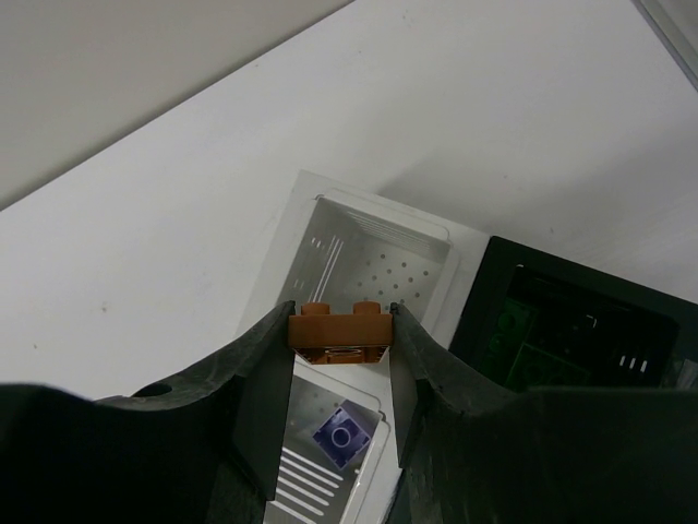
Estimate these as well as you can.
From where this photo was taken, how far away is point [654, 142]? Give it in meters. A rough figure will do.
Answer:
0.32 metres
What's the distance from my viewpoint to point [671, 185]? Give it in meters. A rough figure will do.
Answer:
0.32 metres
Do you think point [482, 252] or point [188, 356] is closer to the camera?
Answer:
point [482, 252]
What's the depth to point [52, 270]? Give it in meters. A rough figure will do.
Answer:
0.41 metres
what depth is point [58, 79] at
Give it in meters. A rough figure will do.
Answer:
0.33 metres
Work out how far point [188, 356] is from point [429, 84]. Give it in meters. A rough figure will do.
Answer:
0.31 metres
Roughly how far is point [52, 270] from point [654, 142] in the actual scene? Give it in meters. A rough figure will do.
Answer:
0.54 metres
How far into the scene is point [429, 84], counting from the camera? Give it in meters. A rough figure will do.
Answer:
0.36 metres
